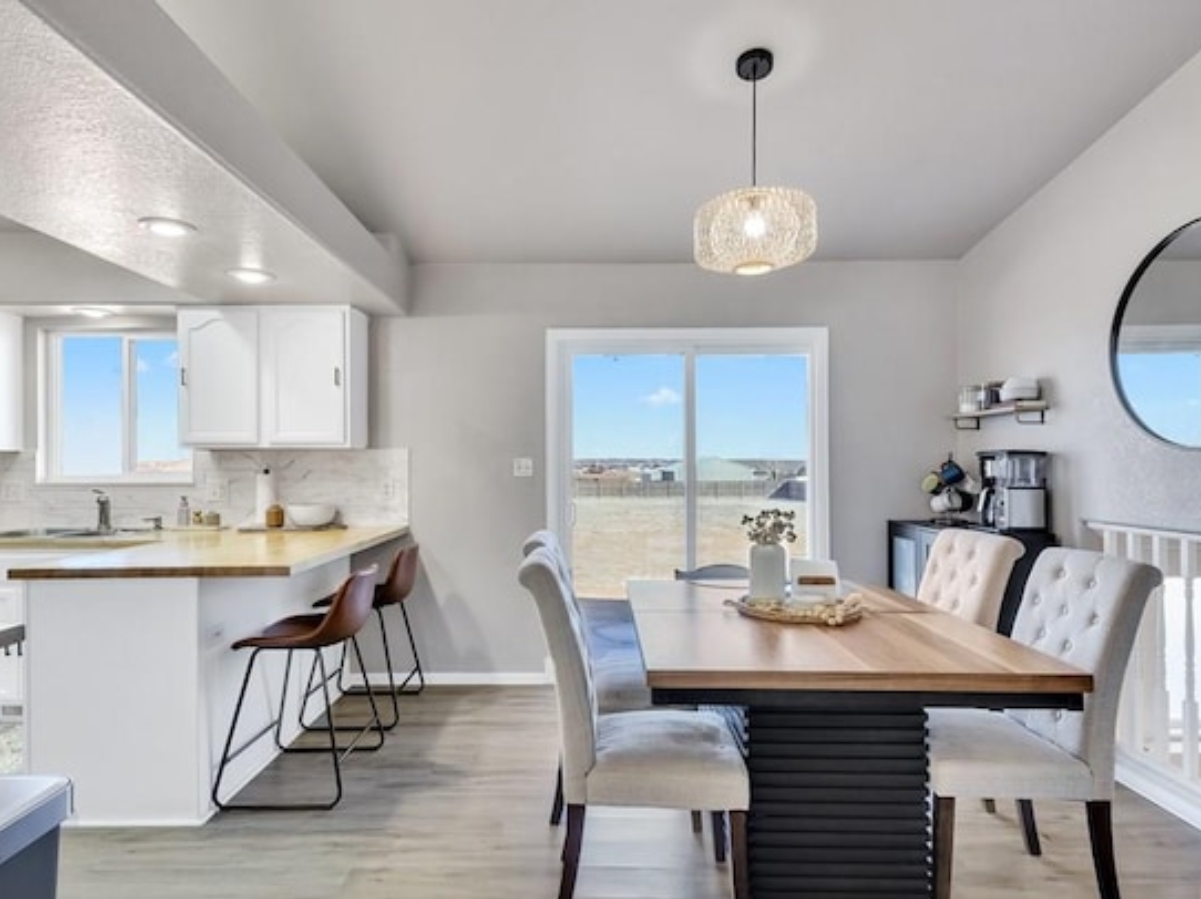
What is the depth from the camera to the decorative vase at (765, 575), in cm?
230.9
